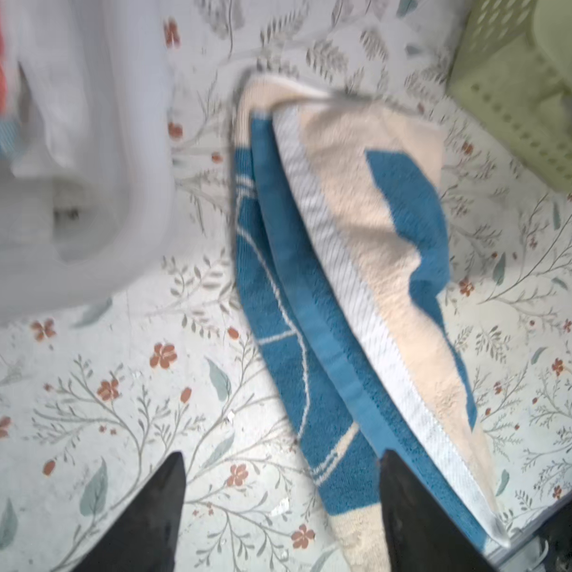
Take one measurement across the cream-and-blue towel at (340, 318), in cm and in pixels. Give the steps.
Actual size ~ 12.5 cm
Opposite edges: (255, 333), (437, 303)
Size in pixels = sqrt((437 - 255)**2 + (333 - 303)**2) = 184 px
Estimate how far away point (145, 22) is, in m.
0.112
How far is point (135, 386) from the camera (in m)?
0.205
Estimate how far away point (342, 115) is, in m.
0.230
